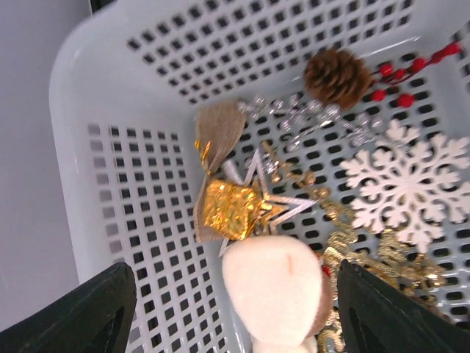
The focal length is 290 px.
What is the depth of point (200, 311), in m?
0.214
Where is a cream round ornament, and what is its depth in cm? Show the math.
Location: (275, 294)
Opposite edges: (228, 294), (331, 294)
Size in the image = 331 - 228 = 103 px
Real size ≈ 7.2 cm
Distance from the camera = focal length · real size / size in the image = 290 · 7.2 / 103 = 20.3 cm
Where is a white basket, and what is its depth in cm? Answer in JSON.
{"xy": [95, 147], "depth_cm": 17.7}
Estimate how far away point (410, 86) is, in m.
0.196
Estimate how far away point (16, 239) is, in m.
0.221
